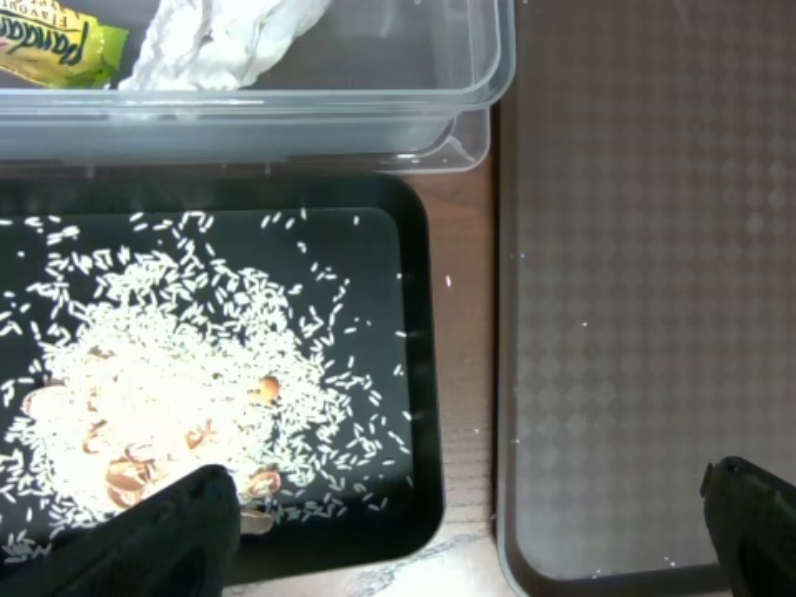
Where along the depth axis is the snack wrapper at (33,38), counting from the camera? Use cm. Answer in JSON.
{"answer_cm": 24.4}

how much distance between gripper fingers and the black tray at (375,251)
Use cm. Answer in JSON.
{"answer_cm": 21.4}

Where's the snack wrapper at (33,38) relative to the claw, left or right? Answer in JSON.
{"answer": "left"}

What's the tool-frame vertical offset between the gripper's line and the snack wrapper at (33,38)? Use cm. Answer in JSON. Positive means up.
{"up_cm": 7.2}

